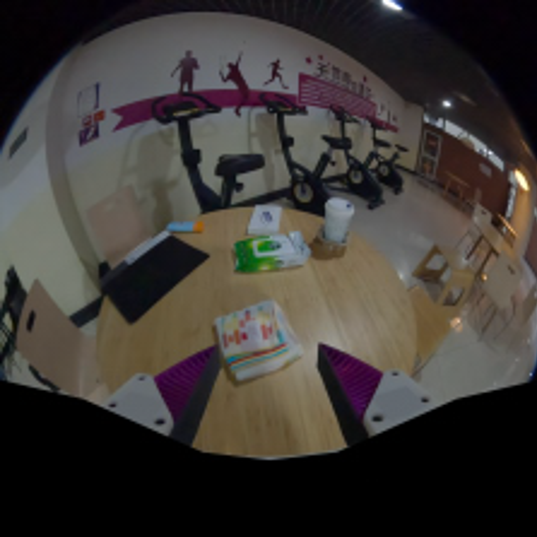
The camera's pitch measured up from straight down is 47°.
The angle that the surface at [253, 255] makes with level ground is 14°.
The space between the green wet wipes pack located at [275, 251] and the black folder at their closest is 9 cm.
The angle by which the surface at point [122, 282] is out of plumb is 86°.
